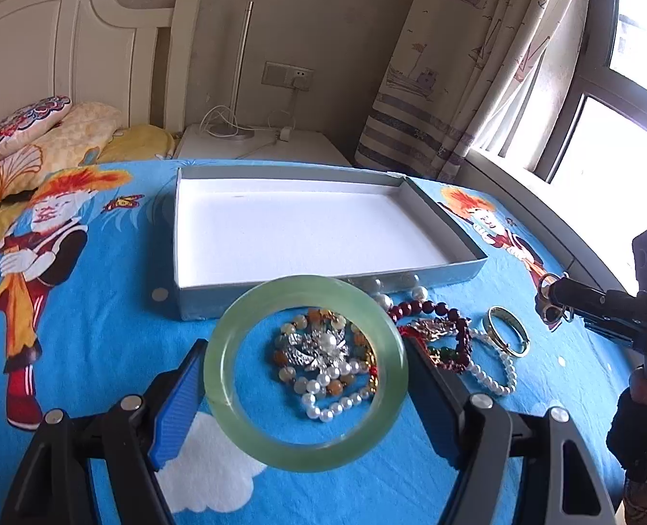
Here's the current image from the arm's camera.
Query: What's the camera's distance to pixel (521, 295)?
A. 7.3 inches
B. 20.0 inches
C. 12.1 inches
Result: C.
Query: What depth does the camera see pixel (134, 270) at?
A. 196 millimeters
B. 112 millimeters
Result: A.
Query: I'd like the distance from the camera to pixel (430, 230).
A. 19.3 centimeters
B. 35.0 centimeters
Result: B.
